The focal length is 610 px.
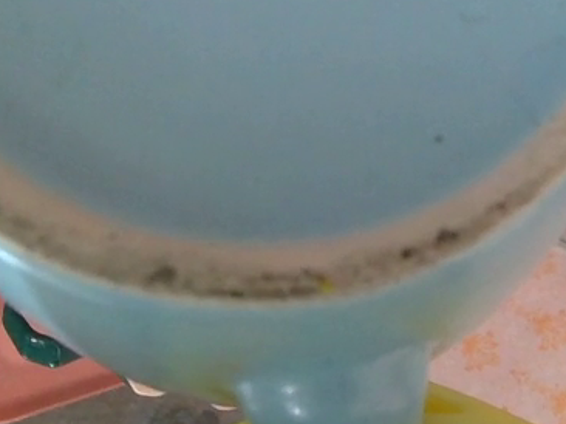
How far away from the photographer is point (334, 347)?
0.05m

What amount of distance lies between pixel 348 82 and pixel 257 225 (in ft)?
0.05

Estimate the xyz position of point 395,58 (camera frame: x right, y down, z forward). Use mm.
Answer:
(10, -14, 53)

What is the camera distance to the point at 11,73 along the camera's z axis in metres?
0.06

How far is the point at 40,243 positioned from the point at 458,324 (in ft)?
0.12

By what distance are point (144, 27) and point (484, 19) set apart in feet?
0.10

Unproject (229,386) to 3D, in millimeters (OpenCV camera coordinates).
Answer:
(-5, 16, 58)

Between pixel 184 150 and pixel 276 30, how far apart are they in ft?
0.04

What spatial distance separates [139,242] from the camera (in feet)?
0.17

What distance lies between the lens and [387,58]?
5.4 centimetres

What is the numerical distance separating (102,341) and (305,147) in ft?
0.08

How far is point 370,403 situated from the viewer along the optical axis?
5.6 centimetres

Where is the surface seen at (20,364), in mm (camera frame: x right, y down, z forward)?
(-166, 97, 409)

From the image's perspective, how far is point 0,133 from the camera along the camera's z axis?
0.05m

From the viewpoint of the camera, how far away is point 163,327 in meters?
0.05

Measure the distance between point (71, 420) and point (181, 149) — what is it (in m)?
0.48

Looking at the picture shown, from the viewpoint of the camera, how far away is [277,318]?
0.05 m

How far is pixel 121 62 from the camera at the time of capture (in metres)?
0.05
